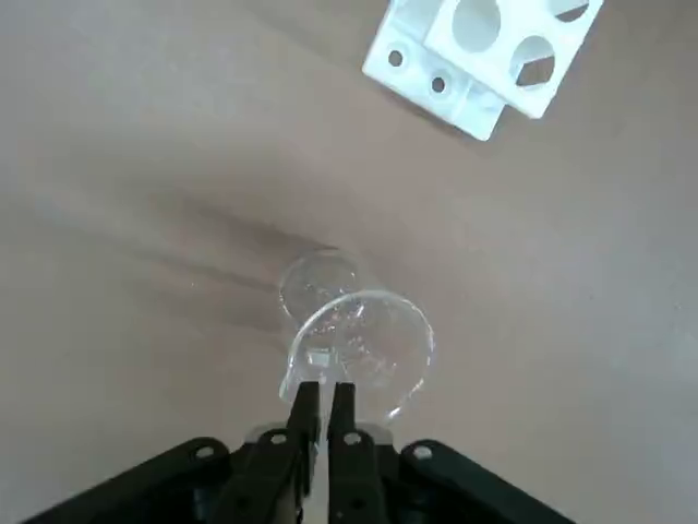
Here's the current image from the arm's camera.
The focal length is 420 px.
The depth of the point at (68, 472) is 292 millimetres.
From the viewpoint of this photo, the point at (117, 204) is 251 millimetres away.
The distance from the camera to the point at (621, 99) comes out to 323 millimetres.
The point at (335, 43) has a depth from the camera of 256 millimetres.
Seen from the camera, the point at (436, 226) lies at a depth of 313 millimetres.
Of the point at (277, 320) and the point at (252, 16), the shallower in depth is the point at (252, 16).
